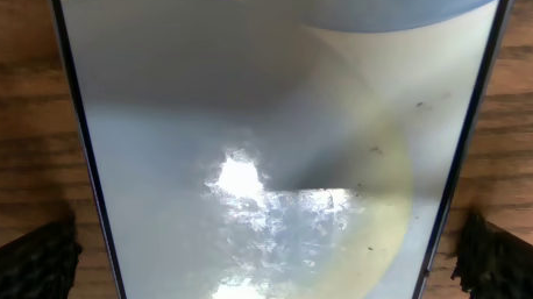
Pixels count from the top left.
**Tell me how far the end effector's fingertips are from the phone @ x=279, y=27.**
0.06m

